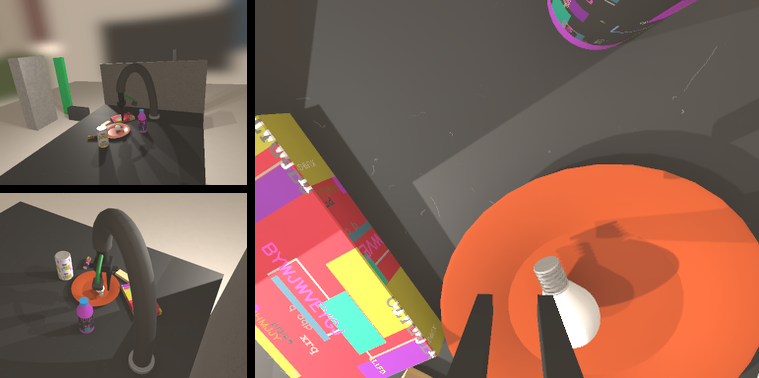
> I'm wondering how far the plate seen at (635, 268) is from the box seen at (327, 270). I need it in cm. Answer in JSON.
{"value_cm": 19.7}
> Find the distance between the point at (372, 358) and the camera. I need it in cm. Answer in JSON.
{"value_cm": 20.9}
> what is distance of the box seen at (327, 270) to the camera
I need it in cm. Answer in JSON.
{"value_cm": 19.1}
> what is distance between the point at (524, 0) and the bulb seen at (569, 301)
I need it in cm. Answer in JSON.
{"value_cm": 16.9}
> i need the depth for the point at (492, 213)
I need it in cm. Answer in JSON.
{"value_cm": 18.1}
